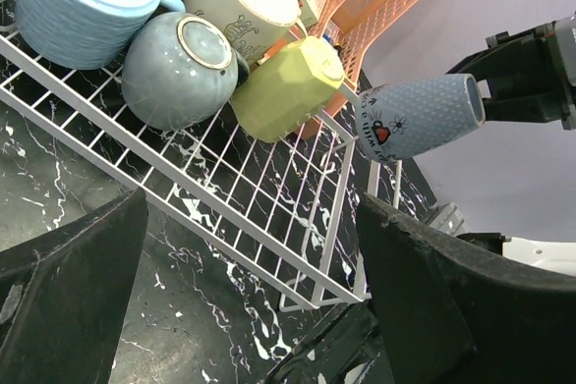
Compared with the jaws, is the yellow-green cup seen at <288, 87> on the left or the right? I'd say right.
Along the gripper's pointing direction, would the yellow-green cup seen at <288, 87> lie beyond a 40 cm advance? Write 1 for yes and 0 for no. 0
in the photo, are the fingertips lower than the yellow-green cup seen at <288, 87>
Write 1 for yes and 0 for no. 1.
